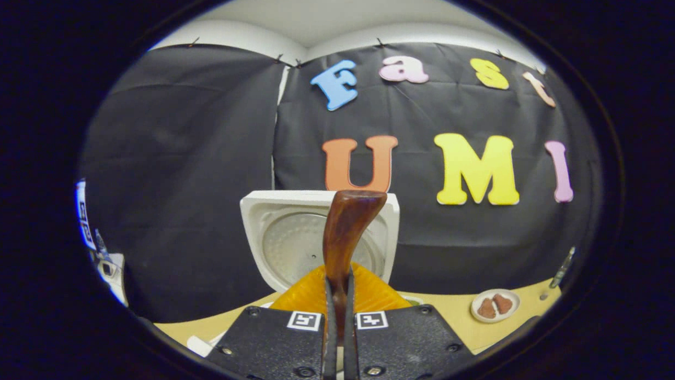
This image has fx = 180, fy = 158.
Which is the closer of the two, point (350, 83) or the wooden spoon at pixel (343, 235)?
the wooden spoon at pixel (343, 235)
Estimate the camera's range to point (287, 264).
approximately 8.7in
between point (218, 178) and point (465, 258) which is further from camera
point (218, 178)
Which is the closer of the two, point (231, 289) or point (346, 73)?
point (231, 289)
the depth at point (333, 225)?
approximately 3.8in
